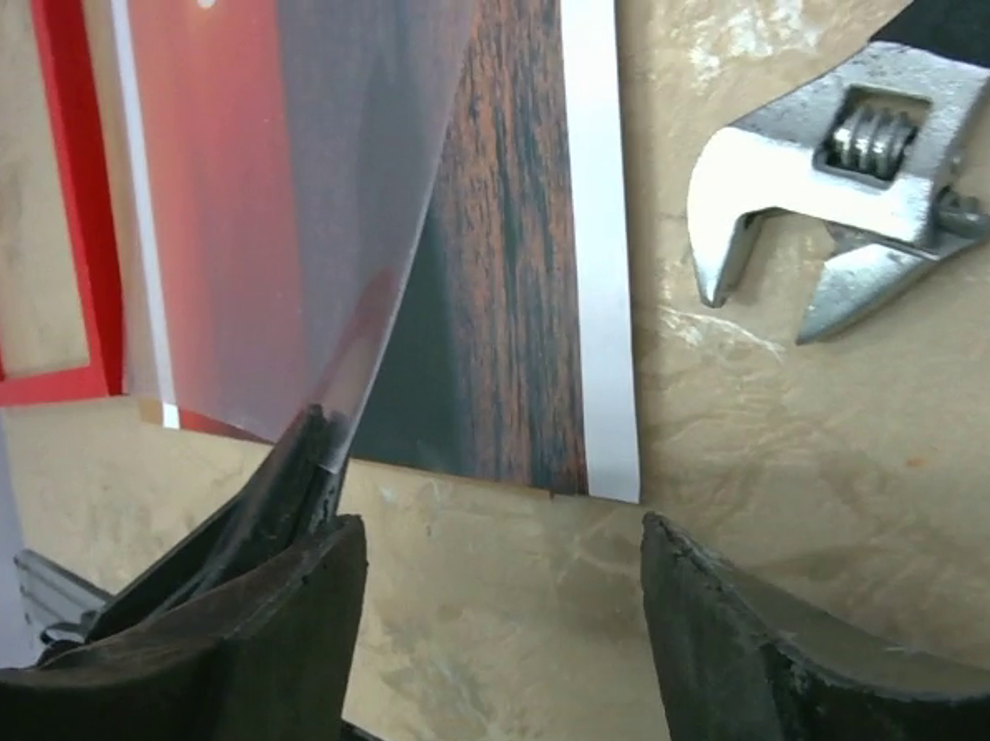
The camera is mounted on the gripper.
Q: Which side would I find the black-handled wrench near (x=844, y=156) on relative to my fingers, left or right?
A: Right.
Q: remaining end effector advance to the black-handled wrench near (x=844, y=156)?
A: About 0.046 m.
